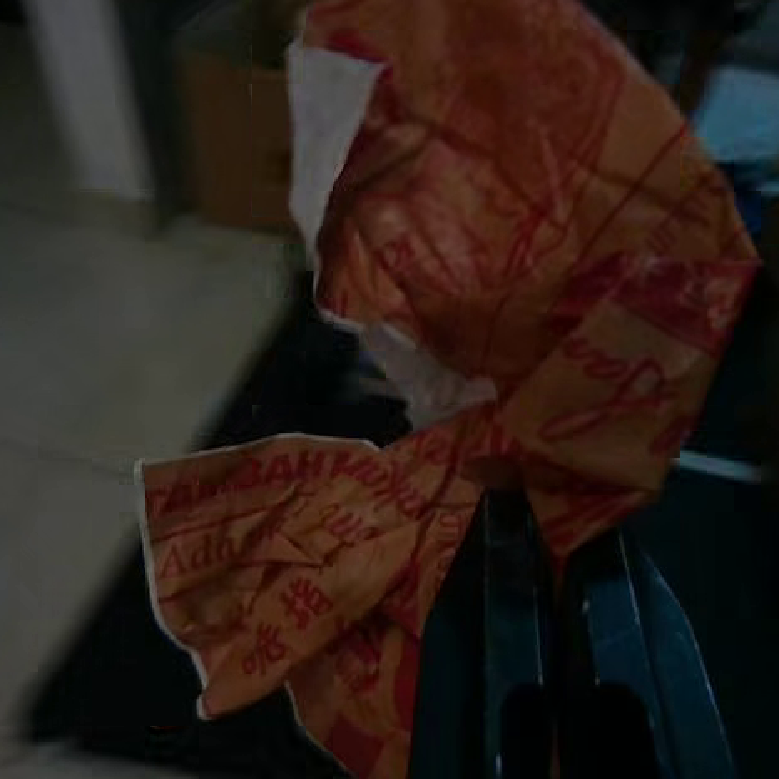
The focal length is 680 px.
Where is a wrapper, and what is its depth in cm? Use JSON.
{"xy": [500, 330], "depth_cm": 8.8}
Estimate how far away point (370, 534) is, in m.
0.117
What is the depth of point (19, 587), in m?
0.817
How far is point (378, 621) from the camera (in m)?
0.111
